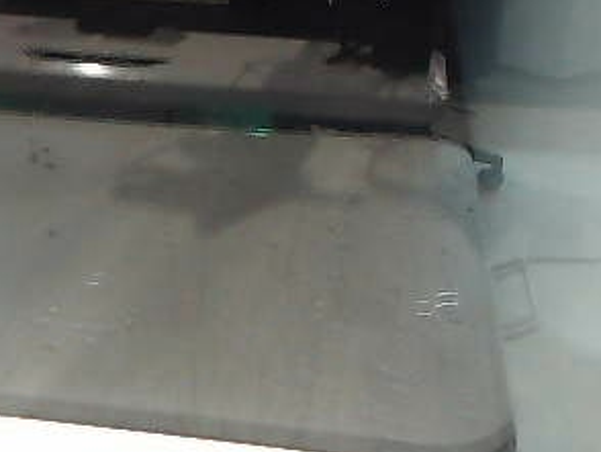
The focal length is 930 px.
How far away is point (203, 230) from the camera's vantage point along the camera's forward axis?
0.655 m

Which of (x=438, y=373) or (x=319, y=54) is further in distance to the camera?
(x=319, y=54)

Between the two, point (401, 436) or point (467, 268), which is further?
point (467, 268)

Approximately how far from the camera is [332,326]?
21.34 inches

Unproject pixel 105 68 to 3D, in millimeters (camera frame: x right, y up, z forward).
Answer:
(-189, 153, 898)

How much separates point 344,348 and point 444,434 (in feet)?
0.285

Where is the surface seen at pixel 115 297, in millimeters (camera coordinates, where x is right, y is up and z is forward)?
(-113, -44, 563)

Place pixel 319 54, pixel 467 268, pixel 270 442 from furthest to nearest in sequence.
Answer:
pixel 319 54 → pixel 467 268 → pixel 270 442

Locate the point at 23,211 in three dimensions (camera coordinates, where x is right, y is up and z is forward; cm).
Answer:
(-20.2, 1.0, 67.1)

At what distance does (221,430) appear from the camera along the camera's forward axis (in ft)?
1.468

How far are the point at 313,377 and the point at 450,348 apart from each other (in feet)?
0.278

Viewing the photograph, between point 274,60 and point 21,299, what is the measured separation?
0.467 m

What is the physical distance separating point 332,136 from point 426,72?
14.7 centimetres

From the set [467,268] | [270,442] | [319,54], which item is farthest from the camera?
[319,54]

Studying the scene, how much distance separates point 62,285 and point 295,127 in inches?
13.79

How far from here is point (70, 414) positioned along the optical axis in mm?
454

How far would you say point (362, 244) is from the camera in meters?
0.645

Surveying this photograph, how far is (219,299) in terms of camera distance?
0.566 m

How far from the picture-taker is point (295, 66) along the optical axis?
3.053 ft

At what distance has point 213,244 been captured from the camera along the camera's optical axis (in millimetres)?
635

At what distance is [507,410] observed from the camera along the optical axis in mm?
478

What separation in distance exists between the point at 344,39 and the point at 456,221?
38.5 cm
